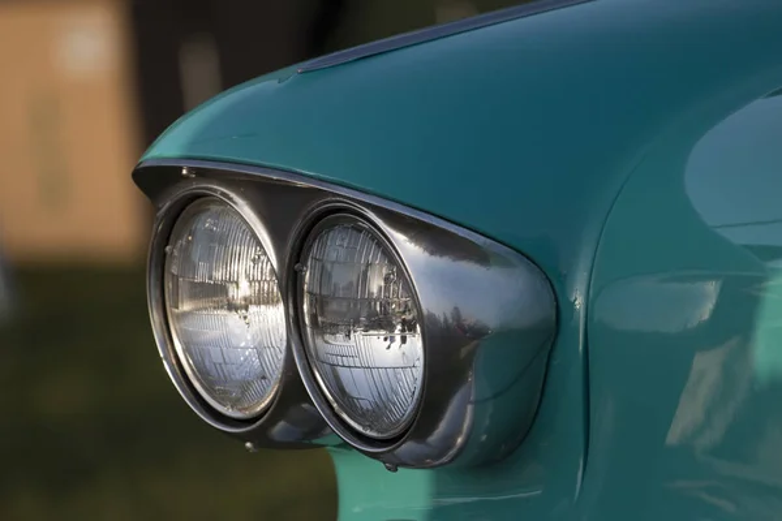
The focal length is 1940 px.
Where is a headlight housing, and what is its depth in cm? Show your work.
Position in the image: (334, 297)
Edges: (150, 250), (541, 387)
Apparent size = sqrt((541 - 150)^2 + (387 - 250)^2) = 414 px
True size ≈ 26.1 cm
Distance = focal length * true size / apparent size = 1940 * 26.1 / 414 = 122.3 cm
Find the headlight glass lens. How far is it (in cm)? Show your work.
Position in the image: (224, 309)
Edges: (203, 199), (245, 418)
Apparent size = sqrt((245 - 203)^2 + (418 - 199)^2) = 223 px
True size ≈ 15.3 cm
Distance = focal length * true size / apparent size = 1940 * 15.3 / 223 = 133.1 cm
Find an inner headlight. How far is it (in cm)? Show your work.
Position in the image: (362, 327)
Edges: (336, 215), (386, 436)
Apparent size = sqrt((386 - 336)^2 + (436 - 215)^2) = 227 px
True size ≈ 14.2 cm
Distance = focal length * true size / apparent size = 1940 * 14.2 / 227 = 121.4 cm
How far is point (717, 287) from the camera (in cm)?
109.6
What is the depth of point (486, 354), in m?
1.139
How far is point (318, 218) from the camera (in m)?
1.221
